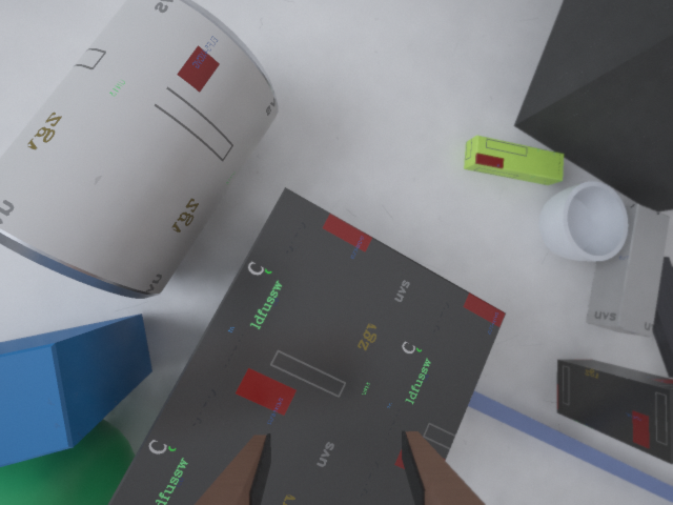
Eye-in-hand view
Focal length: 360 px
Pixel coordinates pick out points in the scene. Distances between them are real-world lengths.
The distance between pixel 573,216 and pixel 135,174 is 27.0 cm.
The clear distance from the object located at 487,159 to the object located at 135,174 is 12.7 cm.
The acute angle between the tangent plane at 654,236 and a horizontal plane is 0 deg.
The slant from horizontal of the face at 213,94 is 33 deg.
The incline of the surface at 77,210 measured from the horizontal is 11 deg.
